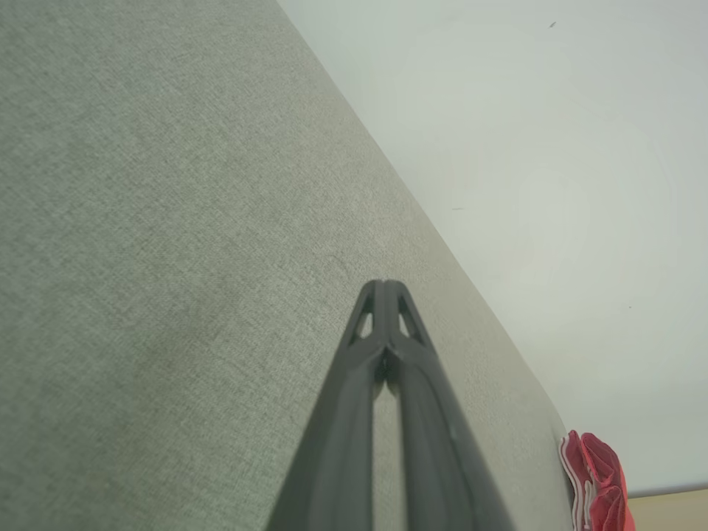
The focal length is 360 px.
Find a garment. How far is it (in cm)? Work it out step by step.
Position in the image: (594, 479)
Opposite edges: (572, 486), (624, 476)
Size in the image = √((624 - 572)² + (486 - 476)²) = 53 px
Actual size ≈ 6.8 cm
Depth = focal length · actual size / size in the image = 360 · 6.8 / 53 = 46.2 cm
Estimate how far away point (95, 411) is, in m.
0.115
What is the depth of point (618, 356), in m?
0.806
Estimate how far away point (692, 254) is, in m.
0.633
